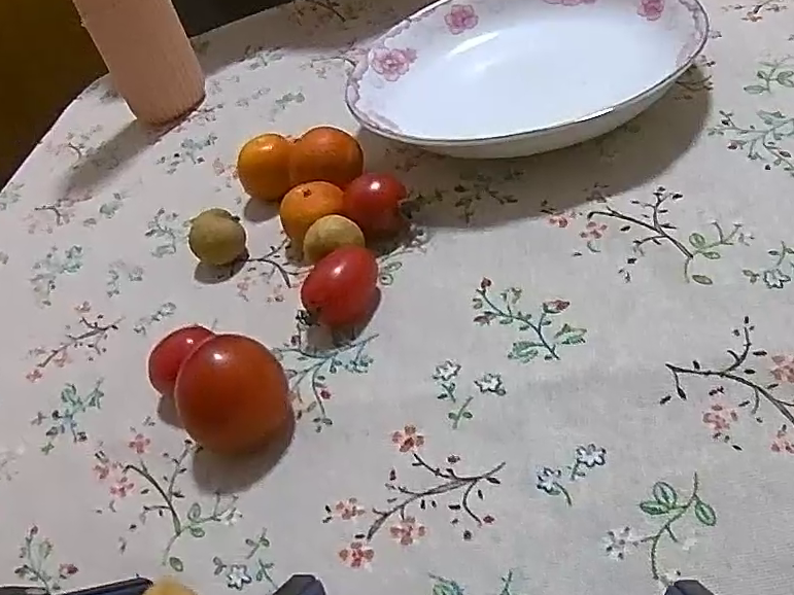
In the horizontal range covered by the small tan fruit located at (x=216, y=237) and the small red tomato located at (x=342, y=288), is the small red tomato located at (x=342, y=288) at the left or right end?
Right.
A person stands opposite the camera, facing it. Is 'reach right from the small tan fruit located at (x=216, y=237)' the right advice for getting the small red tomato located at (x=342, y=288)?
No.
